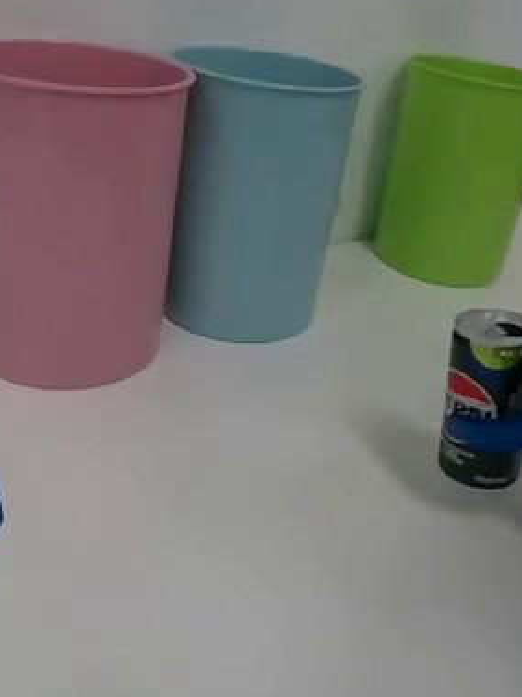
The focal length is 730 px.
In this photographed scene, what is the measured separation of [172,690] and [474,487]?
0.22 meters

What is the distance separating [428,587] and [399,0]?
553 millimetres

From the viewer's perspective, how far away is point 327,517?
1.449ft

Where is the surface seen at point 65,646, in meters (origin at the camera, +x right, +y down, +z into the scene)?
(-0.090, 0.136, 0.348)

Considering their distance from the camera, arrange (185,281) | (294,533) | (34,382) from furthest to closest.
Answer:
(185,281), (34,382), (294,533)

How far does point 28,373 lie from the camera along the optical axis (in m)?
0.51

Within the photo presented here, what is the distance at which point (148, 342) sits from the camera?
0.55m

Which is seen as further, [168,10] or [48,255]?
[168,10]

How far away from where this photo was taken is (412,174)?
727mm

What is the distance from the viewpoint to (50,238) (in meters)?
0.46

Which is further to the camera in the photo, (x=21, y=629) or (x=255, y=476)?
(x=255, y=476)

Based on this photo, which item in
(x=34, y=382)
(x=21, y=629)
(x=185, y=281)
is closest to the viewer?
(x=21, y=629)

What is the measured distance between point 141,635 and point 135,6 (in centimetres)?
44.5

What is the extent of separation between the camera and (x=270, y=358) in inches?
23.34

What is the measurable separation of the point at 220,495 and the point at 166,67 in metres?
0.31

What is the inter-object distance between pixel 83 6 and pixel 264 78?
0.554ft

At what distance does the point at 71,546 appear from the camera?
15.70 inches

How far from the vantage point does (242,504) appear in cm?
44.4

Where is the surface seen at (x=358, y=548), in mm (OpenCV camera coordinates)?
(56, 113, 423)

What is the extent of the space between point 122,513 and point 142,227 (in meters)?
0.18

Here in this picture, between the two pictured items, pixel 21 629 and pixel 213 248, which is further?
pixel 213 248

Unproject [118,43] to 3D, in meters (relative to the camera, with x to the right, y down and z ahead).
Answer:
(-0.112, -0.240, 0.550)

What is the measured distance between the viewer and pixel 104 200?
17.85 inches
